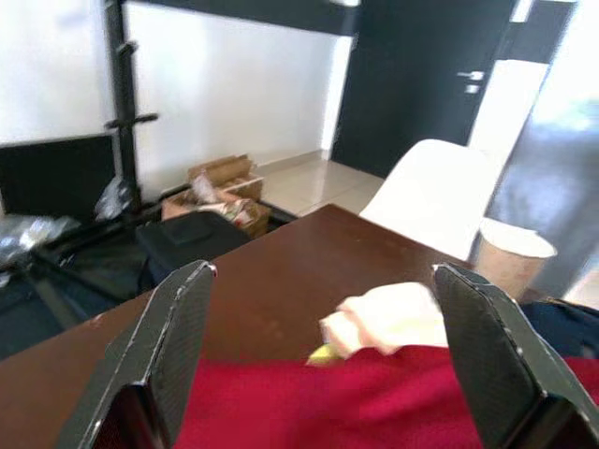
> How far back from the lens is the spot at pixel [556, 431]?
6.5 centimeters
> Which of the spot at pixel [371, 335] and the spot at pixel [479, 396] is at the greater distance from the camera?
The spot at pixel [371, 335]
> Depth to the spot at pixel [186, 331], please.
8.5 centimeters
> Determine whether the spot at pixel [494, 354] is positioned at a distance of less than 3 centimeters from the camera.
No
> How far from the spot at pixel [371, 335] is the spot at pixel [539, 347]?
24.1 centimeters
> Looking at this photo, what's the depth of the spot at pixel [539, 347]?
7.2 centimeters
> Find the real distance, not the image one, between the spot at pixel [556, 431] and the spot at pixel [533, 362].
1.1 centimeters
